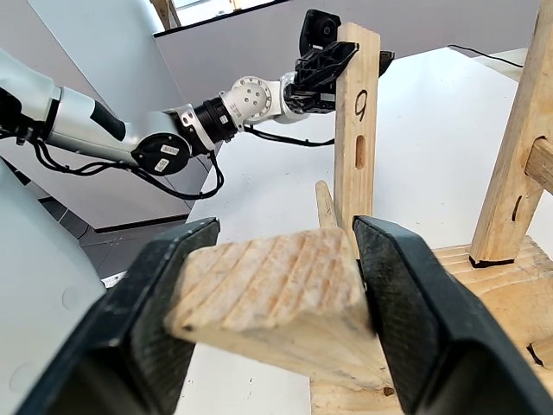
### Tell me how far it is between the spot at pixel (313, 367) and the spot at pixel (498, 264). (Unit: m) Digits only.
0.250

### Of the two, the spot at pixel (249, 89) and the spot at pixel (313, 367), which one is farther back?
spot at pixel (249, 89)

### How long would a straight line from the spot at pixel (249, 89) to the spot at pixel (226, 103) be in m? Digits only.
0.037

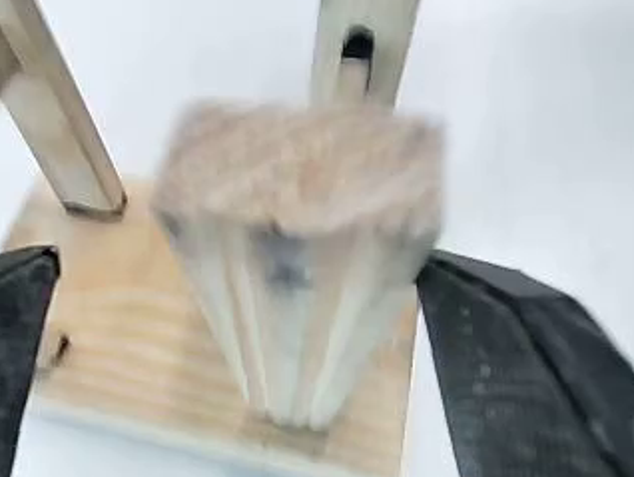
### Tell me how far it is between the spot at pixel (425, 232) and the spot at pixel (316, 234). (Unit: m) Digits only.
0.016

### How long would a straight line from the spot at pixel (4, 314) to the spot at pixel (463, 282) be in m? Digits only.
0.062

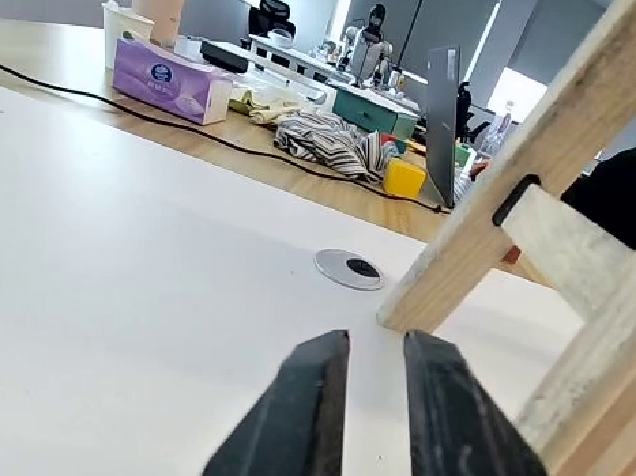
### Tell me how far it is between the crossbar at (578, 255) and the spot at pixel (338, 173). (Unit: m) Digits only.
0.512

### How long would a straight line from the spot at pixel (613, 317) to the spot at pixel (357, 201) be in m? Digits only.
0.440

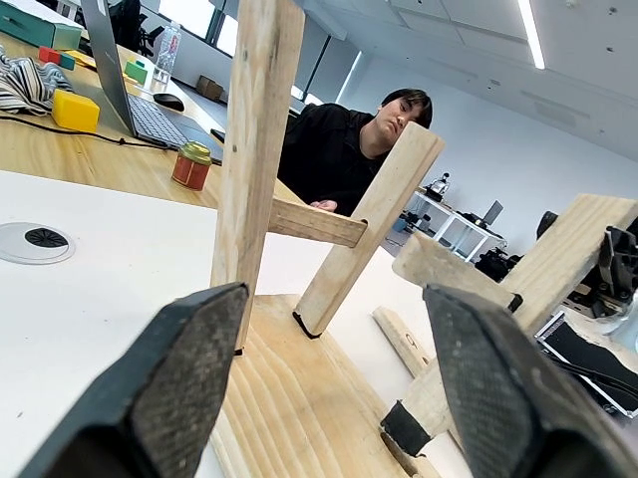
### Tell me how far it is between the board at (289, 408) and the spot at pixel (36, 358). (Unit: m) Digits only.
0.164

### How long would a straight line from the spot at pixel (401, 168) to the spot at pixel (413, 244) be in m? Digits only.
0.102

